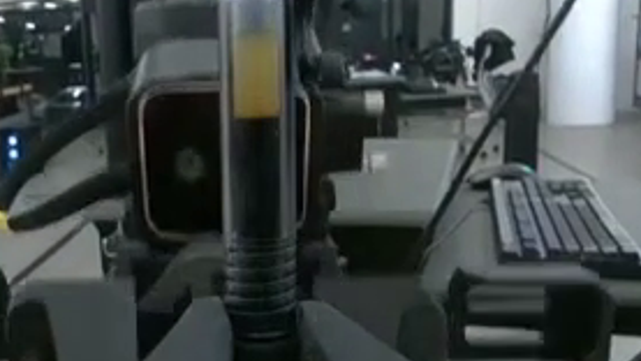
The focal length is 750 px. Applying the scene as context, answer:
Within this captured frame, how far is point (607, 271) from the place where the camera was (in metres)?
0.88

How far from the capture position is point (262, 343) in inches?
3.85

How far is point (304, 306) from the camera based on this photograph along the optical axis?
4.09 inches

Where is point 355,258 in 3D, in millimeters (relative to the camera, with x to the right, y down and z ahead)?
(38, 94, 918)

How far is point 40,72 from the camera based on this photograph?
511.3cm

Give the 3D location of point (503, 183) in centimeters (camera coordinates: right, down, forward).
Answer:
(29.8, 0.7, 132.3)

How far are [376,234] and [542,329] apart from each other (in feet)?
2.34

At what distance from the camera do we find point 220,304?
10.2 centimetres

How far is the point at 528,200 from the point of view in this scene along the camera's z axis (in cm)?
118.5

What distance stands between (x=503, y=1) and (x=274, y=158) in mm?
5792

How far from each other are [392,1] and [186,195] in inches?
197.06

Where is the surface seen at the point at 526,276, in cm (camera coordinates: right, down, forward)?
(5.0, 2.4, 19.5)

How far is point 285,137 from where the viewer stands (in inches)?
3.80

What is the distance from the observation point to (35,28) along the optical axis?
16.607 feet

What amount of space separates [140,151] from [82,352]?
5.8 centimetres

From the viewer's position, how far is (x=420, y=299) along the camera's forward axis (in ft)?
0.56

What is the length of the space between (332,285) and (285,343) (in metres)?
0.07
